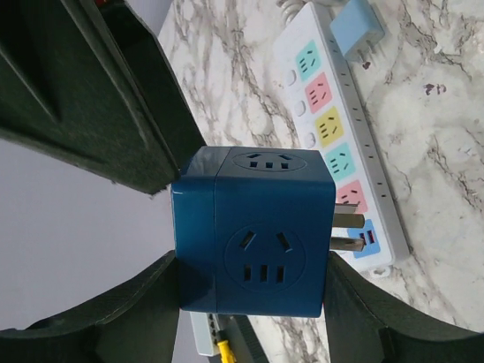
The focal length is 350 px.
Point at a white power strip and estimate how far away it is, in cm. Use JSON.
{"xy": [331, 125], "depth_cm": 37.1}
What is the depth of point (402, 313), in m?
0.082
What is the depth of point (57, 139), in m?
0.098
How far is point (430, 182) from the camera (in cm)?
32.2
